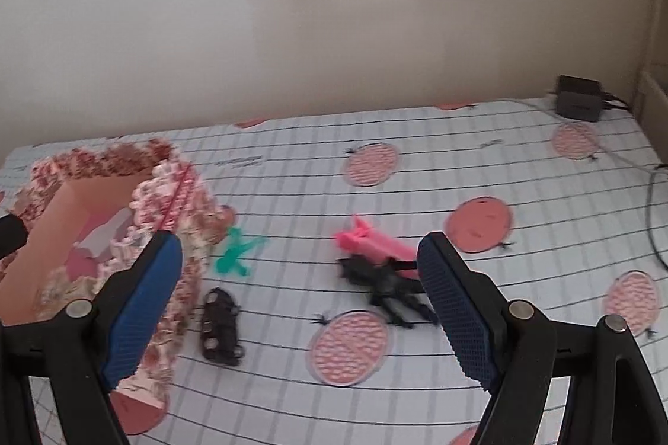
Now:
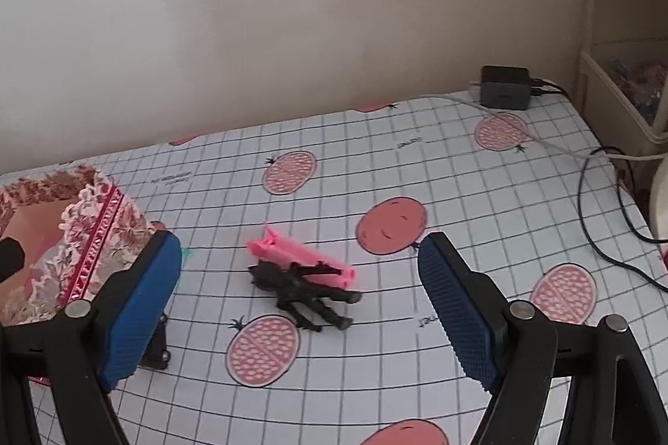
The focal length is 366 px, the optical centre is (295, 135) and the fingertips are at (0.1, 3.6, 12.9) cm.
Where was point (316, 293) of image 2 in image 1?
[410, 289]
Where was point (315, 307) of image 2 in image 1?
[409, 304]
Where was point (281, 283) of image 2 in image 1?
[375, 277]
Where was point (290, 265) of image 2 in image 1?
[385, 259]
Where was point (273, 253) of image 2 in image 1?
[364, 246]
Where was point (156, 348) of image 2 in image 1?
[227, 342]
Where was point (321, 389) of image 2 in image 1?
[412, 388]
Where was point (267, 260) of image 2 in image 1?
[358, 253]
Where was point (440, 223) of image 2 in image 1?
[524, 224]
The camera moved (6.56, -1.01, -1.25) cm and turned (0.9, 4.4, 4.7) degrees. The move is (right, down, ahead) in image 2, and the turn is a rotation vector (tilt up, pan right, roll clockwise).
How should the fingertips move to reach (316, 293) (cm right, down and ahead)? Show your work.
Match in image 1: (410, 289)
Lens distortion: too large to triangulate
Estimated depth ~ 28.4 cm
Right of the camera ~ 1.7 cm
Down from the camera ~ 13.2 cm
Offset = (right, down, depth) - fingertips = (1.7, 13.2, 28.4) - (0.1, 3.6, 12.9) = (1.6, 9.6, 15.5) cm
Would the fingertips close on that exact spot? no
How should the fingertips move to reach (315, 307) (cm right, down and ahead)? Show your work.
Match in image 1: (409, 304)
Lens distortion: too large to triangulate
Estimated depth ~ 27.8 cm
Right of the camera ~ 1.6 cm
Down from the camera ~ 14.2 cm
Offset = (right, down, depth) - fingertips = (1.6, 14.2, 27.8) - (0.1, 3.6, 12.9) = (1.5, 10.6, 14.9) cm
Would the fingertips close on that exact spot? no
